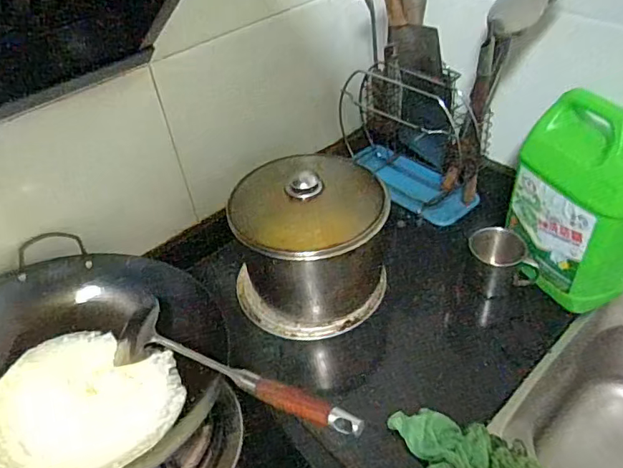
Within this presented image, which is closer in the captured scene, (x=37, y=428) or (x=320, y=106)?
(x=37, y=428)

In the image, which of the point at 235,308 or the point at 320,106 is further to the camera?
the point at 320,106

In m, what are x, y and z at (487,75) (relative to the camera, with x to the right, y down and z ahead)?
(0.266, -0.240, 0.774)

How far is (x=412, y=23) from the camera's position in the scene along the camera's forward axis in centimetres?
80.1

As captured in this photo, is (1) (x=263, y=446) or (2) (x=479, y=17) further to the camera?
(2) (x=479, y=17)

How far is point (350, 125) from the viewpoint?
99.8 cm

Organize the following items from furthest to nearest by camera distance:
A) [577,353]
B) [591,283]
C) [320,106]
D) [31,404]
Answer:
[320,106], [577,353], [591,283], [31,404]

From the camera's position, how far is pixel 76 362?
2.202 feet

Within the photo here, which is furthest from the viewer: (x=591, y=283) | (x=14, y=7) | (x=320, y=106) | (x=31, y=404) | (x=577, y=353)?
(x=320, y=106)

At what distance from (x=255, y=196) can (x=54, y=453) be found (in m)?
0.396

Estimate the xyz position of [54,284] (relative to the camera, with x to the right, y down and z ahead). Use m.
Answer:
(-0.346, 0.067, 0.696)

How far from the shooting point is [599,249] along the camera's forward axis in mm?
690

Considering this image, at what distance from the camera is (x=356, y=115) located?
99.1cm

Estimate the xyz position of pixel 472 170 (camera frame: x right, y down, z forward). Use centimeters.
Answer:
(27.9, -11.0, 88.3)

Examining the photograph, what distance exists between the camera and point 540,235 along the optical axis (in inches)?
29.07

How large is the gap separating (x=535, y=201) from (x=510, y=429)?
12.27 inches

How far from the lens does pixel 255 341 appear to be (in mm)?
772

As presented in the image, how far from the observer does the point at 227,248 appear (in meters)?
0.791

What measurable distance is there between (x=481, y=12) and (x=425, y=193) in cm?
32.5

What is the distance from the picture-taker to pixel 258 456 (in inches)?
24.73

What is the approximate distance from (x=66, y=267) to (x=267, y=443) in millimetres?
360

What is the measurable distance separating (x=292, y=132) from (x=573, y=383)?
2.196ft

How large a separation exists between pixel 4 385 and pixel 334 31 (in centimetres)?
73.1
